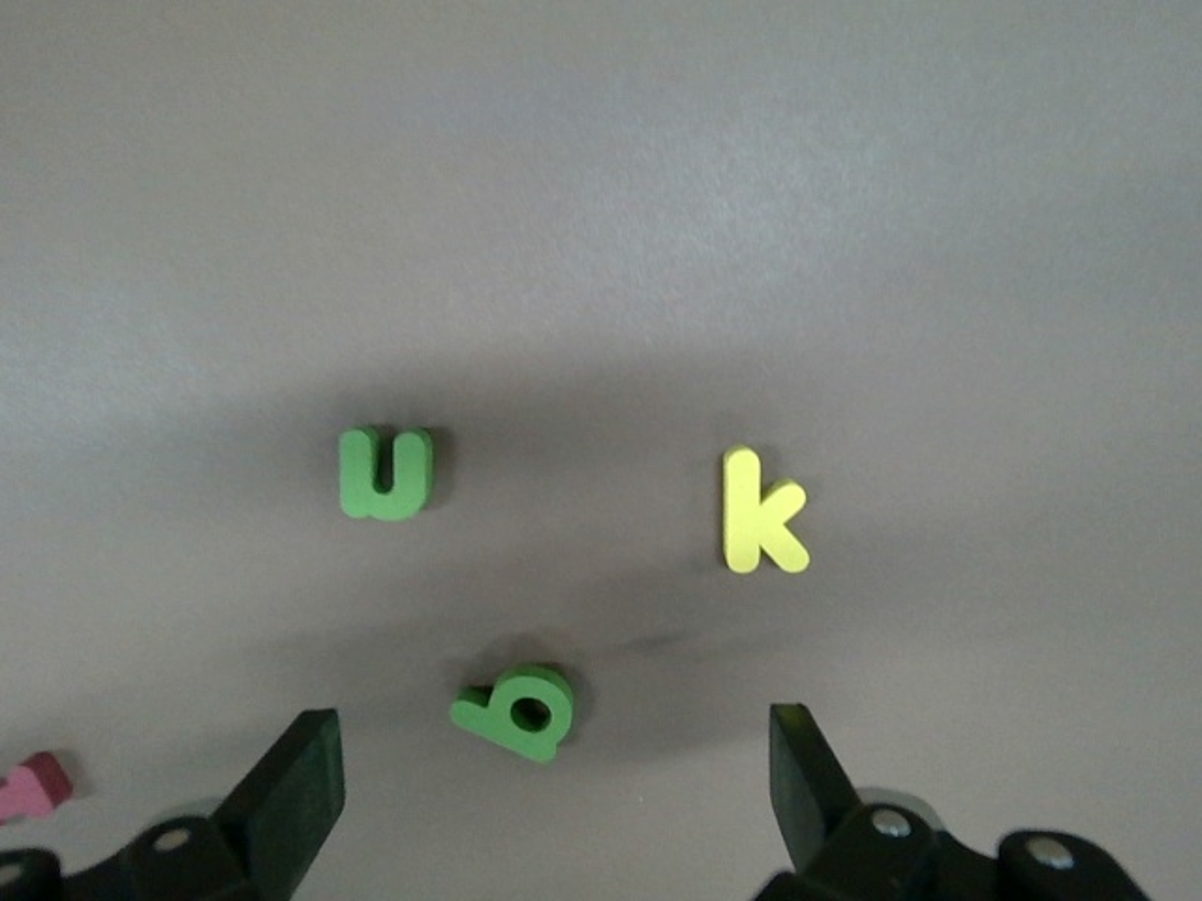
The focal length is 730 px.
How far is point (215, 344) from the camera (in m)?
0.194
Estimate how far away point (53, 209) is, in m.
0.188
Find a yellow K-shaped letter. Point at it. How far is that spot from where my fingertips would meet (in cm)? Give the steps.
Where the fingertips would meet: at (557, 717), depth ≈ 16.4 cm
Yellow K-shaped letter: at (754, 520), depth ≈ 19.2 cm
Ahead = object depth − fingertip depth = 19.2 − 16.4 = 2.8 cm
Right of the fingertips ≈ 5.0 cm
Down from the fingertips ≈ -4.2 cm
Distance = √(ahead² + right² + down²) = √(2.8² + 5.0² + (-4.2)²) = 7.1 cm
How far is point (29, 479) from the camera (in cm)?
20.1
